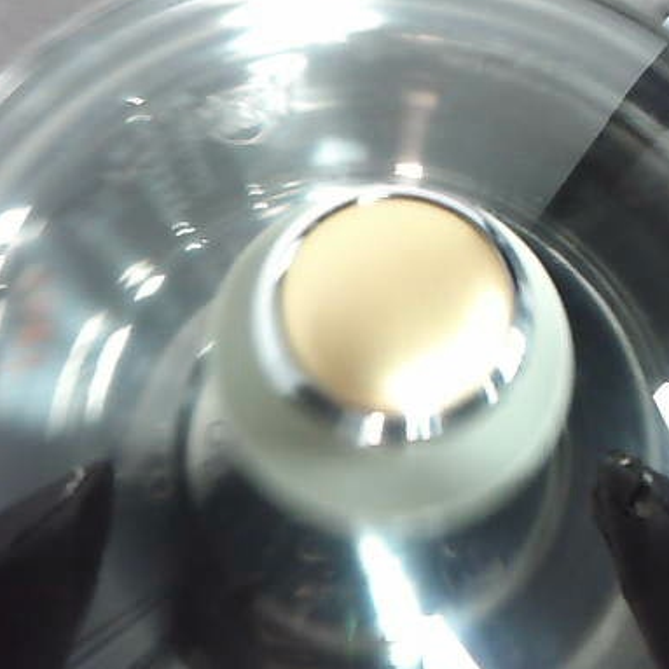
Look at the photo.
Teleop question: on the wrist feed, do I drive up or down to aim at the knob @ column 392, row 357?
up
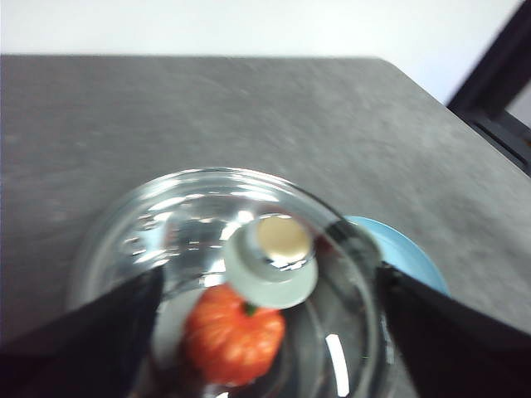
Teleop question: on the wrist feed, do I drive up or down to aim at the pumpkin @ column 232, row 333?
down
